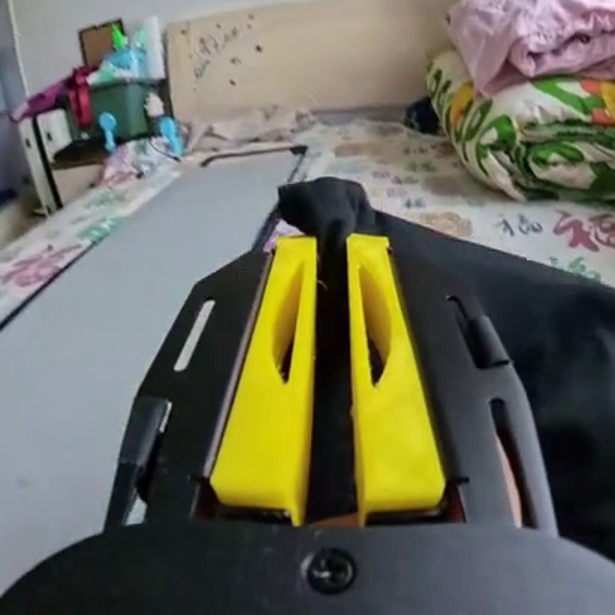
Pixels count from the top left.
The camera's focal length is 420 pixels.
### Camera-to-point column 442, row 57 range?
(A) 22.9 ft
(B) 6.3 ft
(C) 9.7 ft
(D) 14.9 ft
C

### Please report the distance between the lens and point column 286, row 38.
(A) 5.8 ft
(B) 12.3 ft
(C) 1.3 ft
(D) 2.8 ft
B

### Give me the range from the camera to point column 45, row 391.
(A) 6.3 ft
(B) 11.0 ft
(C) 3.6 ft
C

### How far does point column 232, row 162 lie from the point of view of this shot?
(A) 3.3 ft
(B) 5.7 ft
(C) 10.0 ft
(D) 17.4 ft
C

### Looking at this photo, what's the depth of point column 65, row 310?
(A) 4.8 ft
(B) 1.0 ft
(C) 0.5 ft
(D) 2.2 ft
A

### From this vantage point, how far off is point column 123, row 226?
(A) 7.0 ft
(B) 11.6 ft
A

